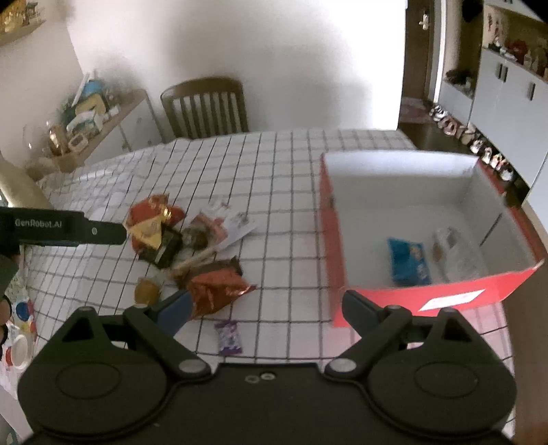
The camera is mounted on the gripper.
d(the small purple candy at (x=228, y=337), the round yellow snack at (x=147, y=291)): 132 millimetres
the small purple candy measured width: 27 millimetres
